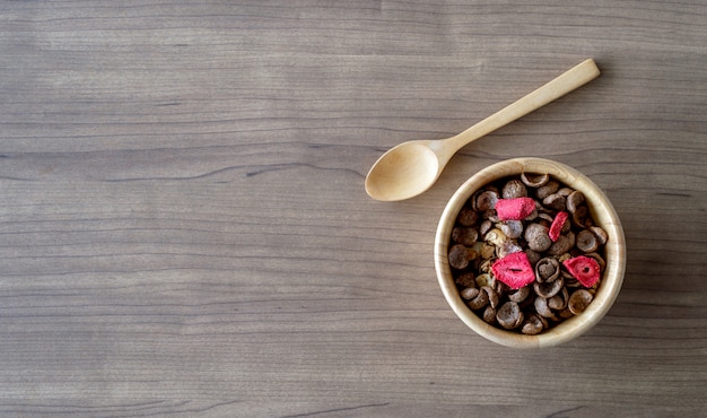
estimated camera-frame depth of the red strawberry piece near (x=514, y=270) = 23 inches
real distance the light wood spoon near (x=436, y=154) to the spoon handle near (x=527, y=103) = 3 inches
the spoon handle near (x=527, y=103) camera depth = 25 inches
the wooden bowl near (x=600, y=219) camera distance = 23 inches
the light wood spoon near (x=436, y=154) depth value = 25 inches
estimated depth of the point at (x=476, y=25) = 25 inches
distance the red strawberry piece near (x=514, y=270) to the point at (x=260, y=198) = 7 inches
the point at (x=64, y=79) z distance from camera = 26 inches
